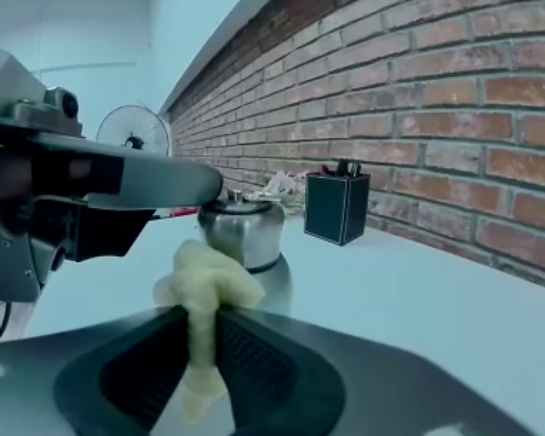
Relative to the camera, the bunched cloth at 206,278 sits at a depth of 0.10 m.
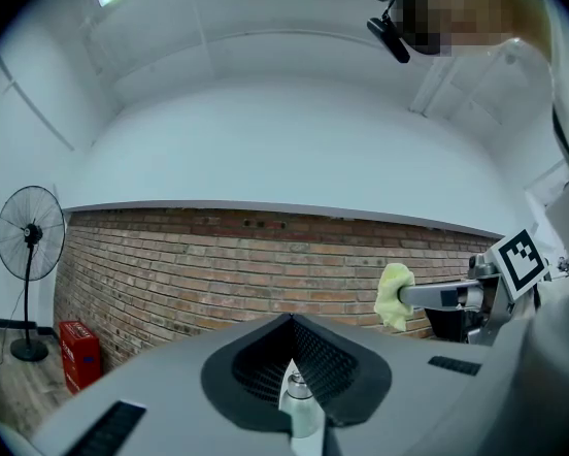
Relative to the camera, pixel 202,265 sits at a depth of 0.79 m.
